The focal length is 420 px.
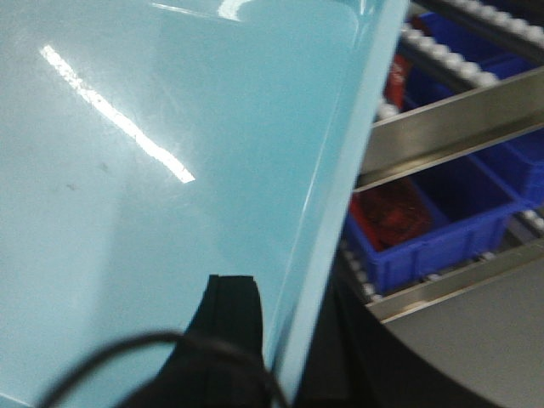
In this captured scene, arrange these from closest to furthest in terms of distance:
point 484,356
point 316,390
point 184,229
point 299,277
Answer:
point 316,390 < point 299,277 < point 184,229 < point 484,356

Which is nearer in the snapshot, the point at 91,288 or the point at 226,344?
the point at 226,344

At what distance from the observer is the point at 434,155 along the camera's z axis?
536 millimetres

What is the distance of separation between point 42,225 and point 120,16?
0.318 ft

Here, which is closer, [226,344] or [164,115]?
[226,344]

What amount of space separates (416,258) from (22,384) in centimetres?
85.9

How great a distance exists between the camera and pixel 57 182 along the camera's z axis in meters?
0.183

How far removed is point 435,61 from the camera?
25.71 inches

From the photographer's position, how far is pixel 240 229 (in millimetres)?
175

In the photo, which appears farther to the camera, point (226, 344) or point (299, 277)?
point (299, 277)

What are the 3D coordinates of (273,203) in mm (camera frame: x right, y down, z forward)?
(1, 5, 175)

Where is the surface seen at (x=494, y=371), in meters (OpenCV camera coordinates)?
(0.537, 0.435, 1.025)

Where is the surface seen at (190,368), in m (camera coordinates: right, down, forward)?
(-0.014, 0.032, 0.075)

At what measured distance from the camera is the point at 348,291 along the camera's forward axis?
4.07 inches

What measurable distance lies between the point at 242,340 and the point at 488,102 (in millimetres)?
516

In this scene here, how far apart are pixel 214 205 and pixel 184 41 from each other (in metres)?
0.072

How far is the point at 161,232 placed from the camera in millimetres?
176

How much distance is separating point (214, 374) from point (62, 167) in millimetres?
142

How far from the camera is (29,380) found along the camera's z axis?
7.41 inches

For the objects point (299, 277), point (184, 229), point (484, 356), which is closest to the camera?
point (299, 277)

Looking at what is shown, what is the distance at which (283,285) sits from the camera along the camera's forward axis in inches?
6.77

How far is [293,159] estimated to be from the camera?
17.6 cm
